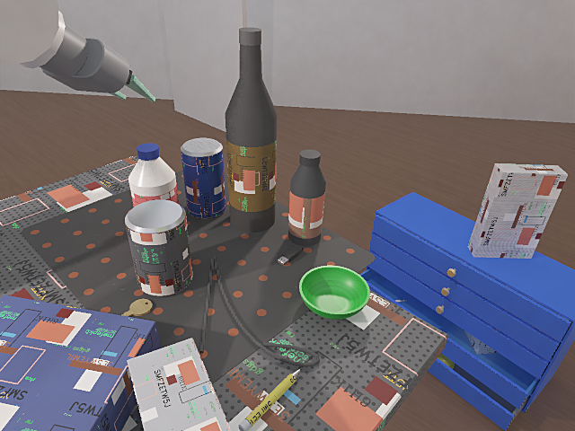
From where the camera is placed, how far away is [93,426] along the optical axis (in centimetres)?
36.7

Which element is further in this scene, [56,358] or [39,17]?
[39,17]

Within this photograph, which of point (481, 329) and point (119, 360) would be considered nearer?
point (119, 360)

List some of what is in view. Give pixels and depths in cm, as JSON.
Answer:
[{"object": "bottle", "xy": [306, 200], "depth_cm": 63.1}, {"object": "can", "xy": [160, 247], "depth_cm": 52.7}]

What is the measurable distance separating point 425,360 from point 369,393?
8.5 cm

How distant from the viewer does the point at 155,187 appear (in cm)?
61.0

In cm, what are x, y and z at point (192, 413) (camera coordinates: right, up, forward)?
(-7.9, -16.6, 36.3)

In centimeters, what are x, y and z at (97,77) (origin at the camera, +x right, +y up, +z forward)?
(-25.1, 18.2, 57.3)

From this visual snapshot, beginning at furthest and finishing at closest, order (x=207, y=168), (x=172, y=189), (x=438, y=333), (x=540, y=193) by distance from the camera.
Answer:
(x=540, y=193)
(x=207, y=168)
(x=172, y=189)
(x=438, y=333)

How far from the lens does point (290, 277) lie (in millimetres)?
616

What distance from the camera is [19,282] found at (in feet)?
1.933

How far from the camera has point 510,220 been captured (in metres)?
1.349

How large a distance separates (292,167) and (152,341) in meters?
2.469

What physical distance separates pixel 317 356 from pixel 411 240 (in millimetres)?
1126

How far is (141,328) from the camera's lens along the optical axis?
457mm

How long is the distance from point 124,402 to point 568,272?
1426 millimetres

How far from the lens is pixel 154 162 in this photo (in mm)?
610

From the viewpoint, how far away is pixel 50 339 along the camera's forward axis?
440 mm
